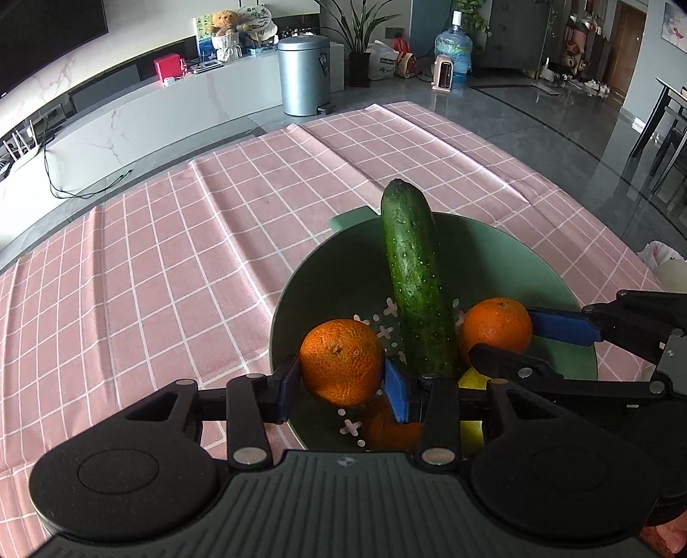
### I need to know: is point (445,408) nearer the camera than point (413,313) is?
yes

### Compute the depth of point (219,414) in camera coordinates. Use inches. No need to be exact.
4 in

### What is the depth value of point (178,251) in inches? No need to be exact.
12 in

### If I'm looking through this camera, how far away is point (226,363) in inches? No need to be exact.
9 in

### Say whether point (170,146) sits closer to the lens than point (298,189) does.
no

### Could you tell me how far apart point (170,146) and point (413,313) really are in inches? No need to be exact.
62 in

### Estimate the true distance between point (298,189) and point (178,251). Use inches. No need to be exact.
6 in

